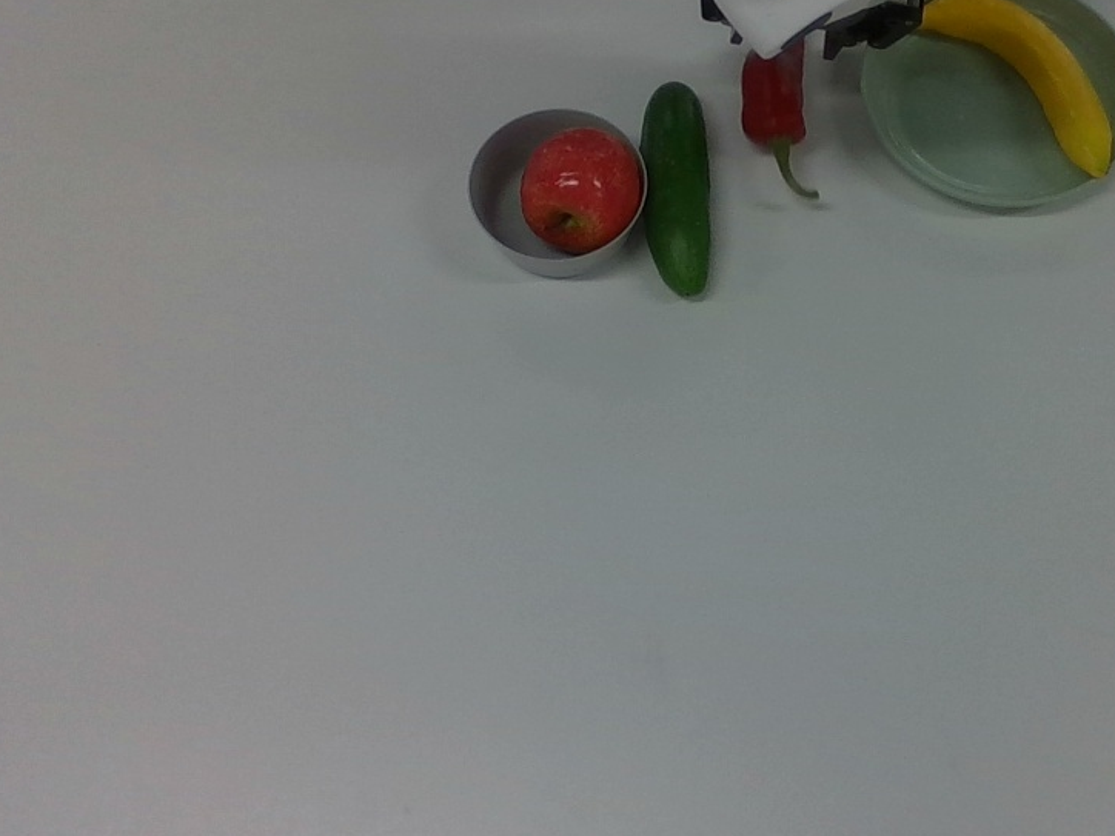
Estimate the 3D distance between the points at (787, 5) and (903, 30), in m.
0.165
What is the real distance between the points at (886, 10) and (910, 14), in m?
0.018
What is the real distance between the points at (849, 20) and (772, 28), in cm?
9.5
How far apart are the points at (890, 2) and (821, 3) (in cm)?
13.6
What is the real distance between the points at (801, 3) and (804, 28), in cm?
1.3
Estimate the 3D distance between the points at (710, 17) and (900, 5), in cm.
12.2
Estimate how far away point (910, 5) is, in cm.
84.8
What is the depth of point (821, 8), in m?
0.724
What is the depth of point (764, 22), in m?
0.726
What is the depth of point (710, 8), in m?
0.867
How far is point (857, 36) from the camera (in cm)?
89.4
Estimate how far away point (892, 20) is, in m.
0.858
